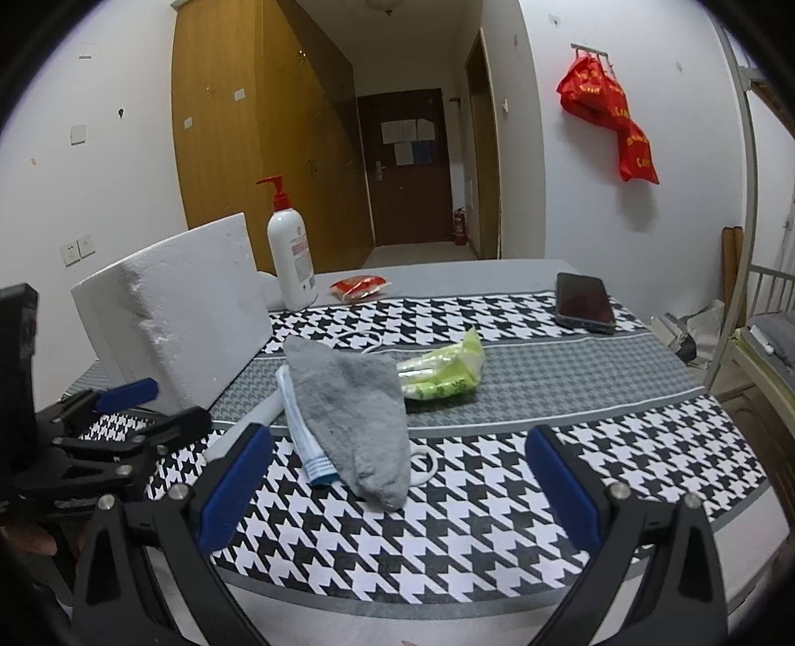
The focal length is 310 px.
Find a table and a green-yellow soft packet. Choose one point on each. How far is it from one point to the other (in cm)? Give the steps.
Table: at (497, 522), depth ≈ 14.2 cm
Green-yellow soft packet: at (442, 373), depth ≈ 22.6 cm
Offset across the image ≈ 8.1 cm
Depth offset = 22.6 - 14.2 = 8.4 cm
Straight-line distance = sqrt(offset across the image^2 + depth offset^2) = sqrt(8.1^2 + 8.4^2) = 11.7 cm
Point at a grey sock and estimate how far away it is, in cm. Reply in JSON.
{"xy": [353, 408], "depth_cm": 20.5}
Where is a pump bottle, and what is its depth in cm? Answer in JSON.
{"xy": [292, 249], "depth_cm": 39.0}
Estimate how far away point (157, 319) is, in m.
0.190
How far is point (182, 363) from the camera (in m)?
0.218
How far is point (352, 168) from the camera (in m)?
2.833
